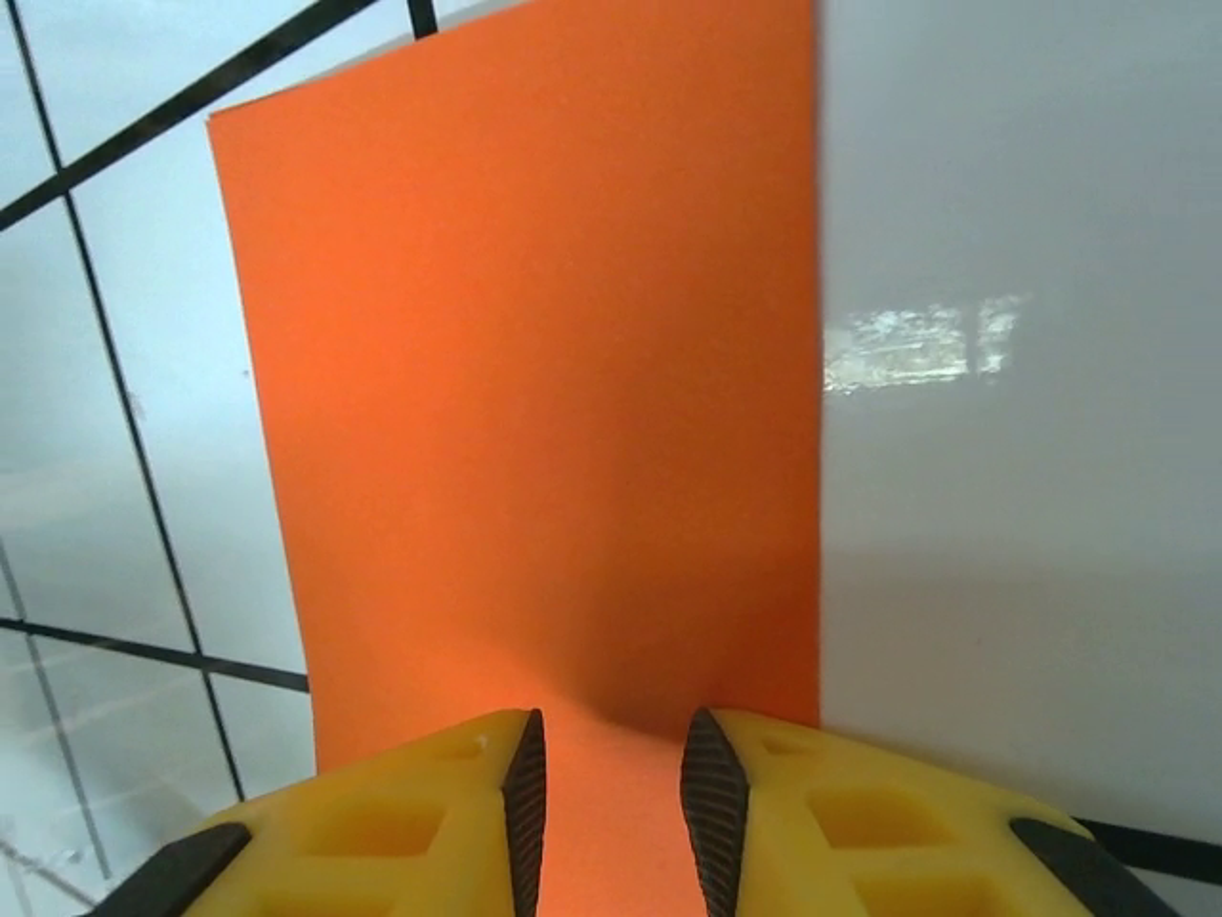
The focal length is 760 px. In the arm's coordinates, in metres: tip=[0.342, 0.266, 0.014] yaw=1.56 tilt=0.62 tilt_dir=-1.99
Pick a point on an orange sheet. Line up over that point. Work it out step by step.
Orange sheet: at (524, 234)
Spot straight below the gripper: (646, 726)
Error right in the picture ≈ -0.015 m
Error up in the picture ≈ 0.061 m
Picture right, in the arm's axes = (cos(yaw), sin(yaw)) = (cos(1.56), sin(1.56)) = (0.011, 1.000)
Picture up, in the arm's axes = (-sin(yaw), cos(yaw)) = (-1.000, 0.011)
Move = error right * picture right + error up * picture up = -0.015 * (0.011, 1.000) + 0.061 * (-1.000, 0.011) = (-0.061, -0.014) m
Target = tip + move = (0.342, 0.266) + (-0.061, -0.014) = (0.281, 0.252) m
Length of the move = sqrt((-0.061)^2 + (-0.014)^2) = 0.063 m
Lined up before moving (within 0.02 m)? 0.063 >= 0.02, so no
